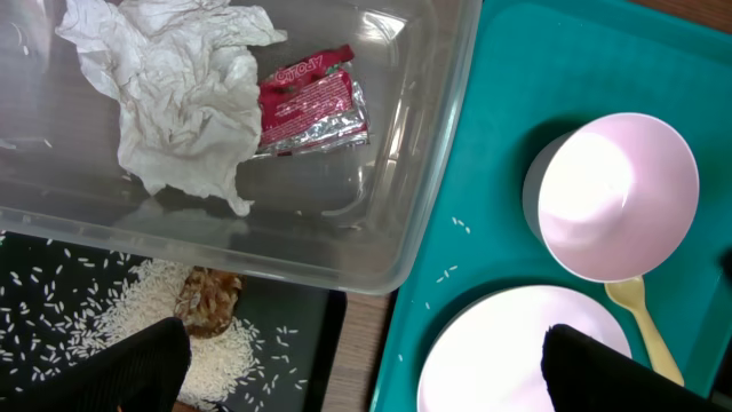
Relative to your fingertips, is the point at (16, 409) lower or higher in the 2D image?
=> In the 2D image, the point at (16, 409) appears lower than the fingertips.
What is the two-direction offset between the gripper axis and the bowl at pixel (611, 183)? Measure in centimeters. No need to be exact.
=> In the gripper's own frame, pointing the fingers straight at the bowl at pixel (611, 183) calls for a shift of 20 centimeters to the right and 4 centimeters down.
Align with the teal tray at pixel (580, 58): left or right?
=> Hmm, right.
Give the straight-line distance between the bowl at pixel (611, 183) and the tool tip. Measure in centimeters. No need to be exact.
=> Roughly 30 centimeters.
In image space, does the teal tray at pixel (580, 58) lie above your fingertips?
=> Yes.
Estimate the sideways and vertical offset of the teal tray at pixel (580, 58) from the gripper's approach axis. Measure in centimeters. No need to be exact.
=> You'd move 17 centimeters to the right and 5 centimeters up.
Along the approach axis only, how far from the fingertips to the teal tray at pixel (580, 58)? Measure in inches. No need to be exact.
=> Still 10 inches.
